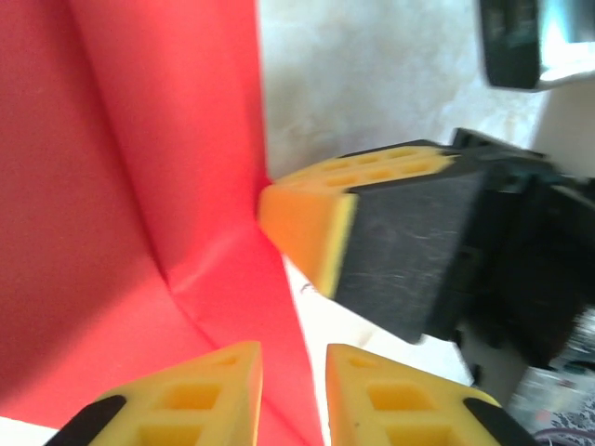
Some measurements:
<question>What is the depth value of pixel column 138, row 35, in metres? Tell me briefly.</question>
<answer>I'd estimate 0.095 meters.</answer>
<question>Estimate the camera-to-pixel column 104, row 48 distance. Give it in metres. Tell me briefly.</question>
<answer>0.090 meters, roughly.</answer>
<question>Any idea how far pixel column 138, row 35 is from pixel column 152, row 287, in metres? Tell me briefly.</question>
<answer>Best guess: 0.070 meters.</answer>
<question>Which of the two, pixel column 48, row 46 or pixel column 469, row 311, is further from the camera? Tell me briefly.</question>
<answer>Pixel column 469, row 311.</answer>
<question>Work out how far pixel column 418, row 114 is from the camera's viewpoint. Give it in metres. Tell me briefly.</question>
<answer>Approximately 0.204 meters.</answer>
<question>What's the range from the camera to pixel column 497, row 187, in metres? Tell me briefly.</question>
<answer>0.097 meters from the camera.</answer>
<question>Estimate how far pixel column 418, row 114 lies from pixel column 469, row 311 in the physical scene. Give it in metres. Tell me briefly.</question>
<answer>It comes to 0.132 meters.</answer>
